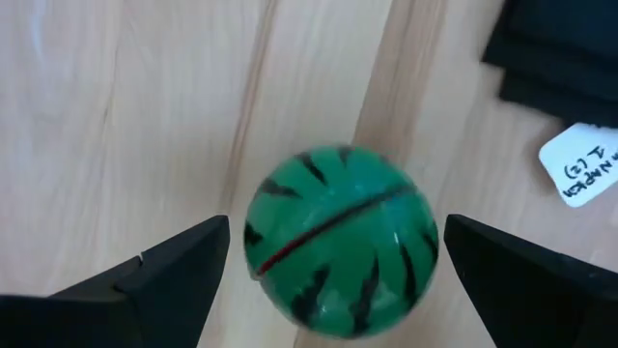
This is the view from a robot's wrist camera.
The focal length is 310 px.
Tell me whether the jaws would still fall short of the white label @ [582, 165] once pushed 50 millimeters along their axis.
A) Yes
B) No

B

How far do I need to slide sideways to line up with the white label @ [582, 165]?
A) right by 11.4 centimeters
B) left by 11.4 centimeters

A

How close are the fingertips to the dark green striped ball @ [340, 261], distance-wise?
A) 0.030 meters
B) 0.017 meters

A

